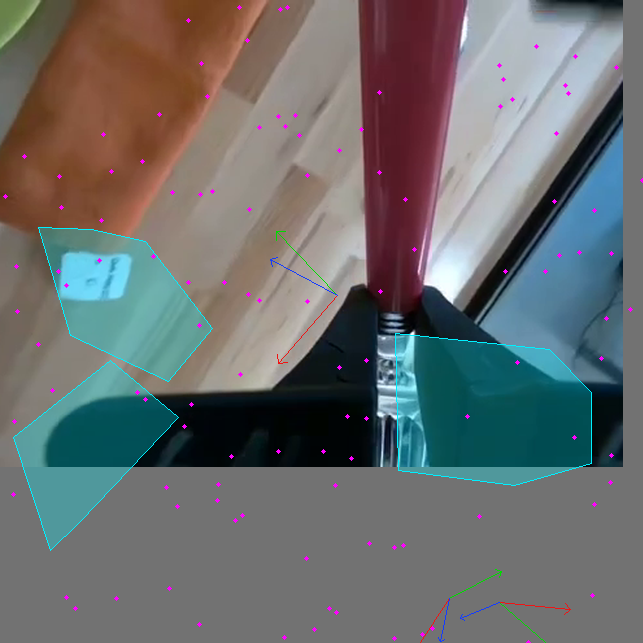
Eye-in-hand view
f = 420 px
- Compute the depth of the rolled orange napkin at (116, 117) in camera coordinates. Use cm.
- ~23.7 cm.
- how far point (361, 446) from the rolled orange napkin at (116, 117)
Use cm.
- ~24.2 cm.
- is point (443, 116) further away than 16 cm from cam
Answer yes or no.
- No.
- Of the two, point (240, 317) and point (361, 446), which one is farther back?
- Point (240, 317).
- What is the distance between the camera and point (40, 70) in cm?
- ~22.2 cm.
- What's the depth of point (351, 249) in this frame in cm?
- ~36.7 cm.
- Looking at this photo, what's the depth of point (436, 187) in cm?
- ~8.8 cm.
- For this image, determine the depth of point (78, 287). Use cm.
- ~28.0 cm.
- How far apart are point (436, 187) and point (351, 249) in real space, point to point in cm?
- ~28.0 cm.
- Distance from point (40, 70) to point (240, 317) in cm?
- ~21.2 cm.
